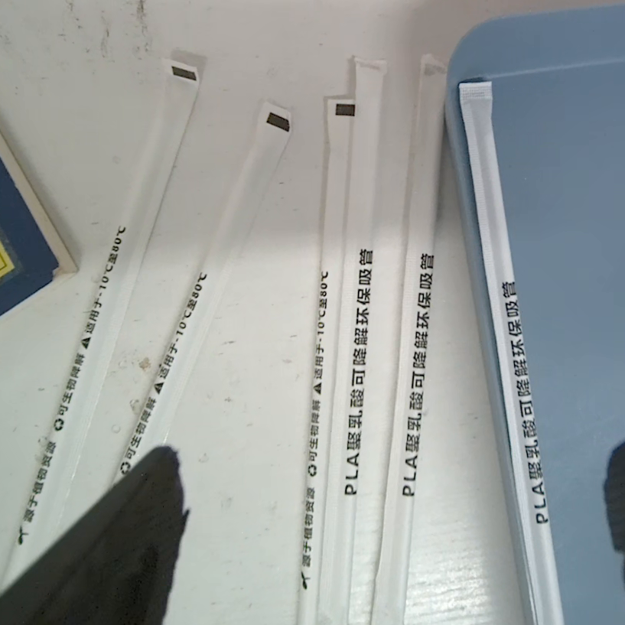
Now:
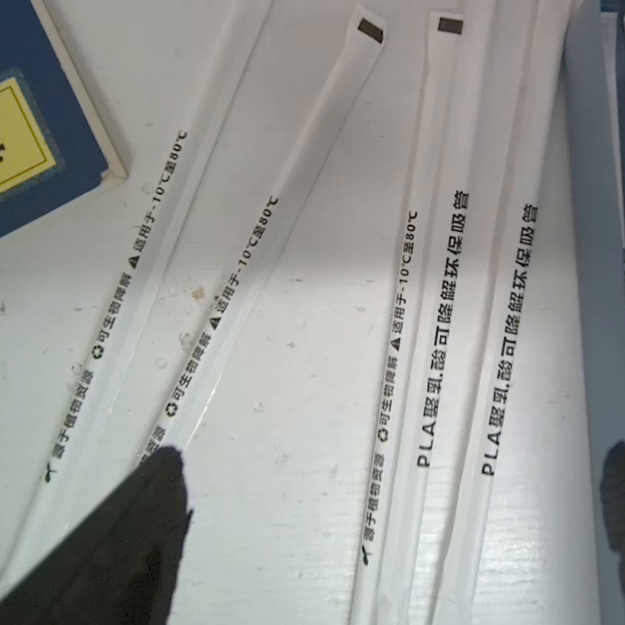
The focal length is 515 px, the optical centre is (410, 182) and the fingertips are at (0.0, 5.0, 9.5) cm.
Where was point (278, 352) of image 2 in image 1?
[217, 407]
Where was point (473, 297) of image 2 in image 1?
[383, 340]
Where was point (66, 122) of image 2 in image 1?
[22, 231]
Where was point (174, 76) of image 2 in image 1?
[113, 180]
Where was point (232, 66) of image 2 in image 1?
[162, 166]
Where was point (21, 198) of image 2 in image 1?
out of view
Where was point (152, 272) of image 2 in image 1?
[103, 350]
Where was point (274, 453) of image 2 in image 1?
[219, 497]
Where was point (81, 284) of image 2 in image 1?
[42, 367]
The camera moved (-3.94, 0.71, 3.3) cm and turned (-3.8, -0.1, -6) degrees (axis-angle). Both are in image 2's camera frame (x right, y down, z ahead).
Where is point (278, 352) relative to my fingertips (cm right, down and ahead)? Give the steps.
Same point in image 1: (217, 407)
Lens distortion: small
Without the rotation = (217, 407) rotated by (3.8, 0.1, 6) degrees = (203, 347)
Parallax in x = 203 - 278 = -75 px
Pixels from centre = 203 - 410 = -207 px
Depth = (focal length * move right - pixels from centre * move ahead) / parallax = (515 * (-3.94) - (-207) * 3.3) / (-75) = (-2029.1 - (-683.1)) / (-75) = -1346 / (-75) = 17.9 cm
Right of the camera ≈ -4.6 cm
Down from the camera ≈ 5.6 cm
Offset = (right, down, depth) - fingertips = (-4.6, 5.6, 17.9) - (0.0, 5.0, 9.5) = (-4.6, 0.6, 8.4) cm
Is that point where the fingertips would close? no
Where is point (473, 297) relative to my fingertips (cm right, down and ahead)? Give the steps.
Same point in image 1: (383, 340)
Lens distortion: small
Without the rotation = (383, 340) rotated by (3.8, 0.1, 6) degrees = (370, 300)
Parallax in x = 370 - 473 = -103 px
Pixels from centre = 370 - 410 = -40 px
Depth = (focal length * move right - pixels from centre * move ahead) / parallax = (515 * (-3.94) - (-40) * 3.3) / (-103) = (-2029.1 - (-132)) / (-103) = -1897.1 / (-103) = 18.4 cm
Right of the camera ≈ 2.3 cm
Down from the camera ≈ 3.9 cm
Offset = (right, down, depth) - fingertips = (2.3, 3.9, 18.4) - (0.0, 5.0, 9.5) = (2.3, -1.1, 8.9) cm
Is that point where the fingertips would close? no
